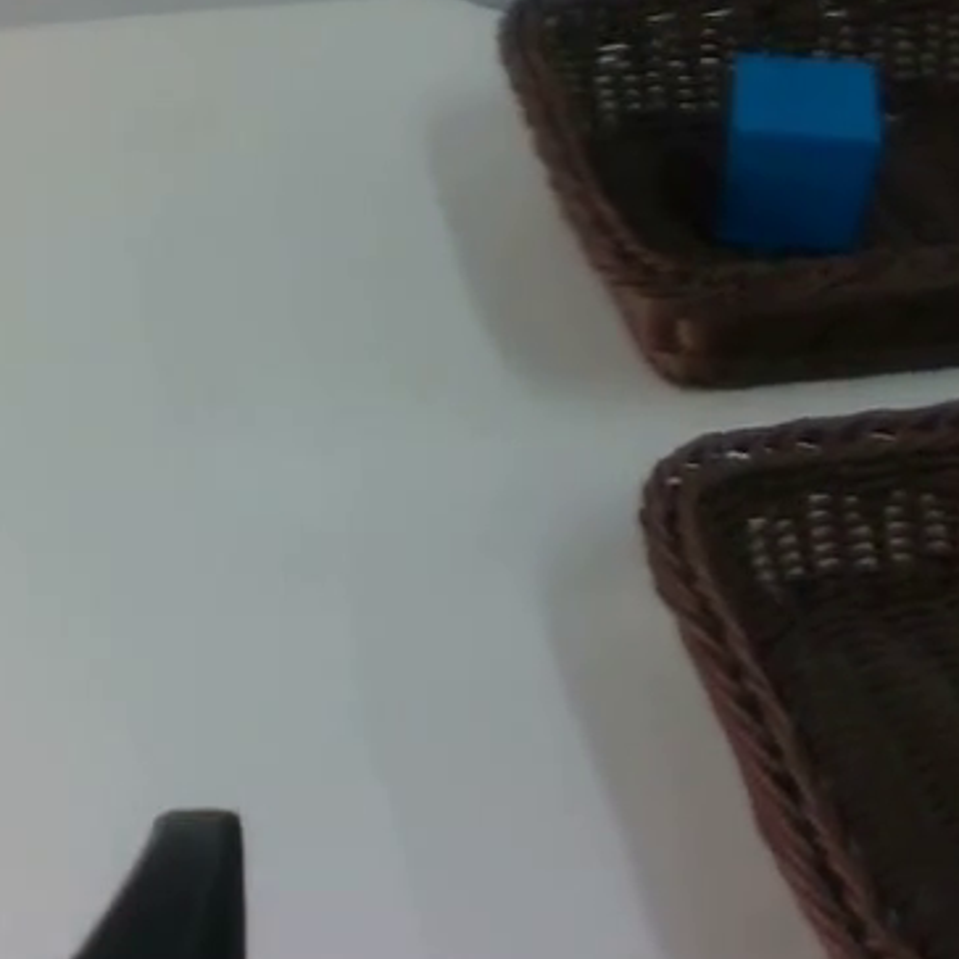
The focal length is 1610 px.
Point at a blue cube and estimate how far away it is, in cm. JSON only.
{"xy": [802, 151], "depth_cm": 57.5}
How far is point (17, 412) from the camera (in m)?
0.578
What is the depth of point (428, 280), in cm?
62.8
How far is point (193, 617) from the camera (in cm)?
51.3
